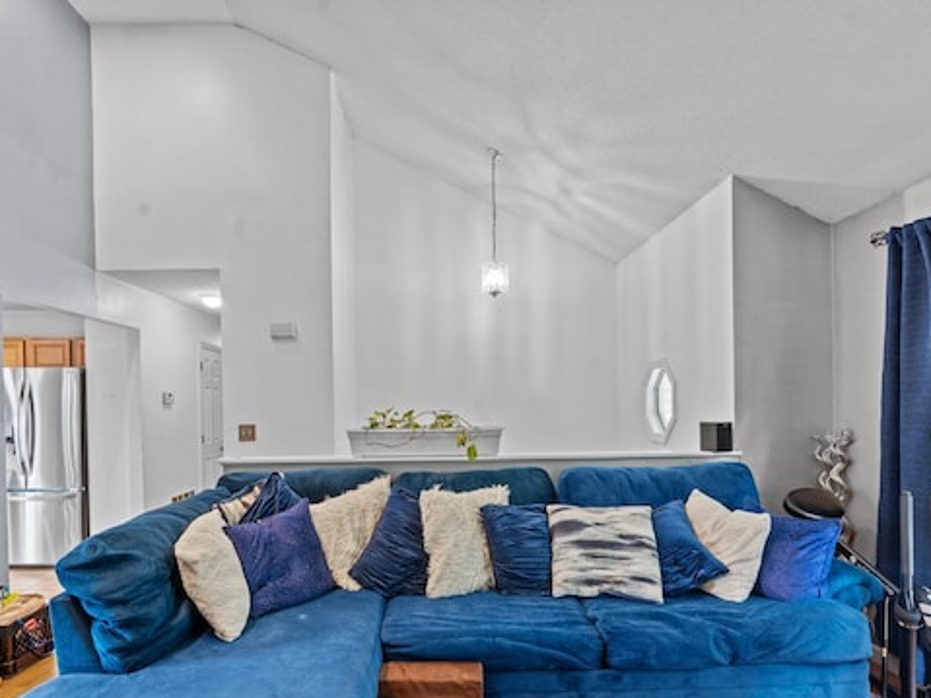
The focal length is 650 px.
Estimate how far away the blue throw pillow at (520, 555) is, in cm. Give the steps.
Edges: (516, 505), (516, 593)
True size ≈ 36.8 cm
Size in the image = 593 − 505 = 88 px
Distance from the camera = focal length × true size ÷ size in the image = 650 × 36.8 ÷ 88 = 271.8 cm
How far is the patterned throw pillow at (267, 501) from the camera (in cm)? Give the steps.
Edges: (240, 523), (289, 484)
True size ≈ 26.1 cm
Size in the image = √((289 − 240)² + (523 − 484)²) = 63 px
Distance from the camera = focal length × true size ÷ size in the image = 650 × 26.1 ÷ 63 = 269.3 cm
